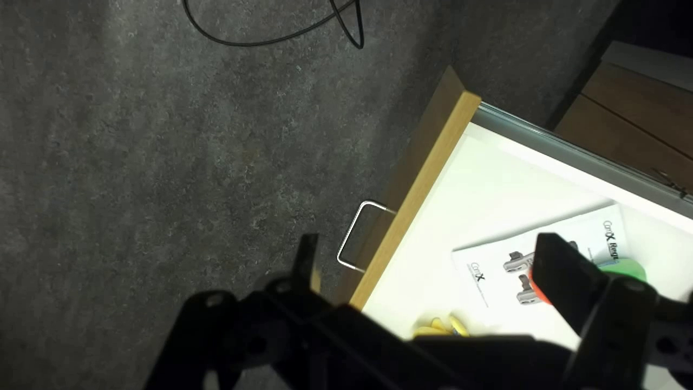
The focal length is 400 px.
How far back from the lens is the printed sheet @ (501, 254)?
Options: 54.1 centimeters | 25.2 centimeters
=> 54.1 centimeters
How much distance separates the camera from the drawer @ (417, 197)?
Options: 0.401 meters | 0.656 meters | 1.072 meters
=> 0.401 meters
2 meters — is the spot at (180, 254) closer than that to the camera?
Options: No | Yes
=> Yes
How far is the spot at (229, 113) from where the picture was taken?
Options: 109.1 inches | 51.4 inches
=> 51.4 inches
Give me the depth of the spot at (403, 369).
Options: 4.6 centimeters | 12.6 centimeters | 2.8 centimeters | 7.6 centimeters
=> 7.6 centimeters
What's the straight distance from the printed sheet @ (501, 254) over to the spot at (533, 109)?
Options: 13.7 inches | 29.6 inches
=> 29.6 inches
